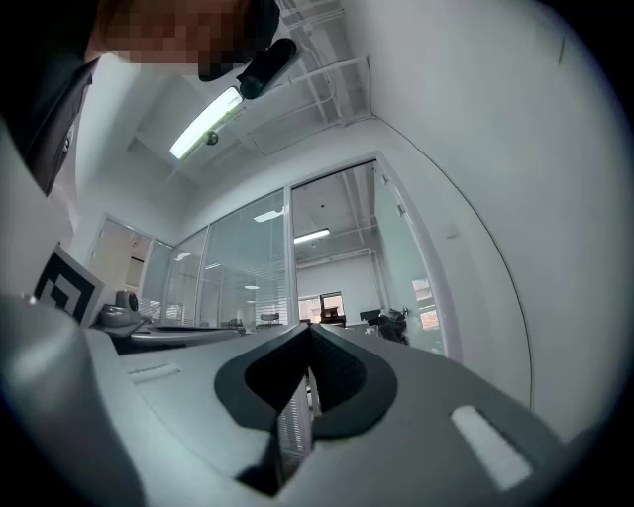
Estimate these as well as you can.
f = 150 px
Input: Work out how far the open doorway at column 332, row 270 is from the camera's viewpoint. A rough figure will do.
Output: The photo places the open doorway at column 332, row 270 at a depth of 18 feet.
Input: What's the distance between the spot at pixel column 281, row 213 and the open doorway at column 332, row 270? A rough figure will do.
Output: The distance of the spot at pixel column 281, row 213 from the open doorway at column 332, row 270 is about 14 feet.
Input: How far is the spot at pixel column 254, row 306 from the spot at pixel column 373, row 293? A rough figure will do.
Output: Measured in 3D, the distance from the spot at pixel column 254, row 306 to the spot at pixel column 373, row 293 is 14 feet.
